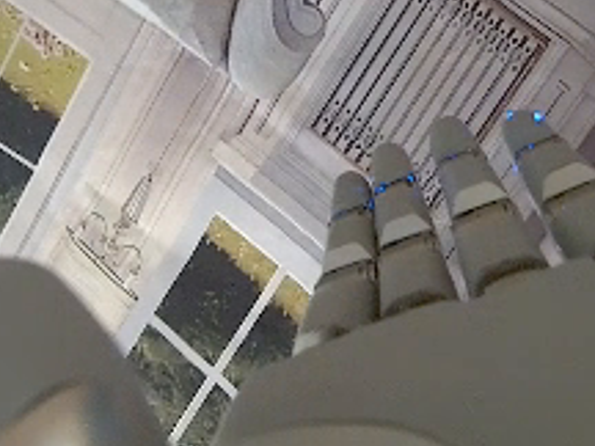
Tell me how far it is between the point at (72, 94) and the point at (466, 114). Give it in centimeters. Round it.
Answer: 40 cm
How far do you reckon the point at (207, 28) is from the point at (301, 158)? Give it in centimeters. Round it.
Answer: 15 cm
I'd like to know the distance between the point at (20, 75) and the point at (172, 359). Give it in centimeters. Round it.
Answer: 31 cm
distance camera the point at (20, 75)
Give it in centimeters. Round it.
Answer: 64 cm
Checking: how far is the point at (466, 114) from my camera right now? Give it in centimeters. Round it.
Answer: 55 cm
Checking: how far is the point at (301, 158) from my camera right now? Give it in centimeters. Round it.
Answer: 59 cm
